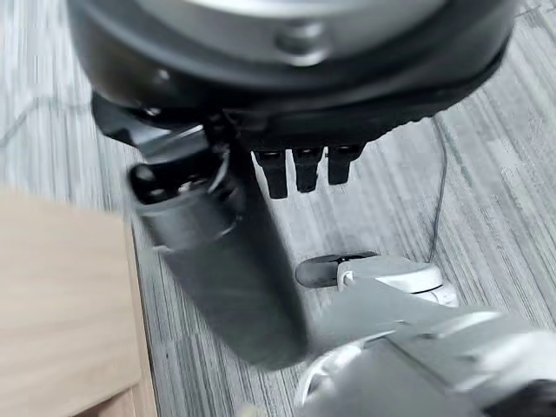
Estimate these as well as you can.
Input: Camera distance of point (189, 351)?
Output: approximately 65.5 centimetres
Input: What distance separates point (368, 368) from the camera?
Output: approximately 15.5 centimetres
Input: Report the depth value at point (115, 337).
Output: approximately 59.9 centimetres
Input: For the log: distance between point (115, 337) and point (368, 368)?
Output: approximately 64.0 centimetres
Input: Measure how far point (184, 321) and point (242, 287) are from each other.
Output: approximately 67.1 centimetres
